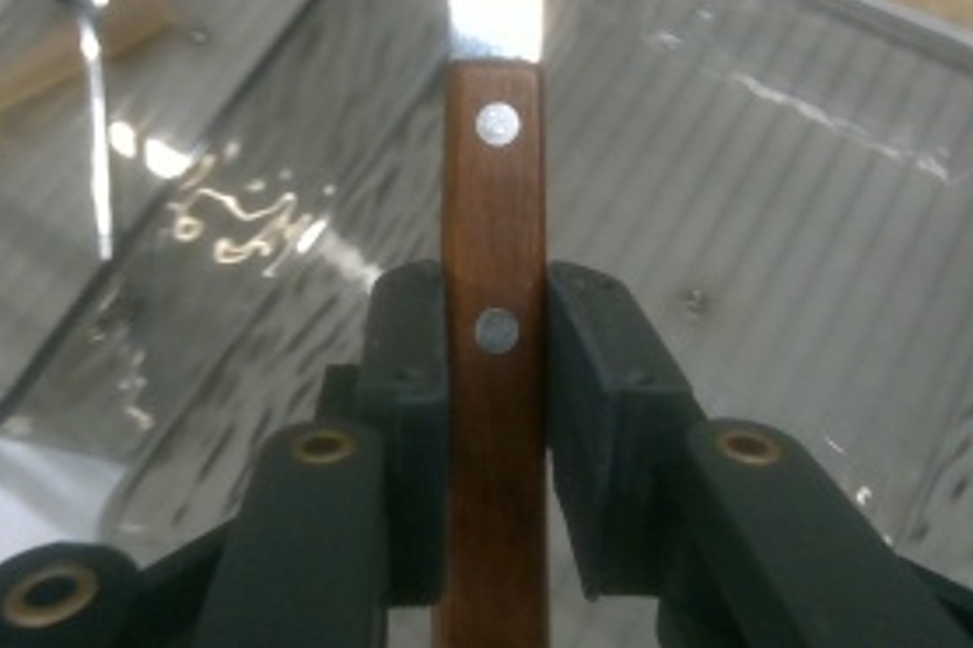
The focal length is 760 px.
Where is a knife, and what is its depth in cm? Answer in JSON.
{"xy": [491, 646], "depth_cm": 8.4}
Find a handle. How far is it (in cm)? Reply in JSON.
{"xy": [141, 15], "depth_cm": 25.5}
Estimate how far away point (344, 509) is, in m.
0.058
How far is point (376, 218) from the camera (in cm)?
23.8
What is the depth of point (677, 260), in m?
0.228
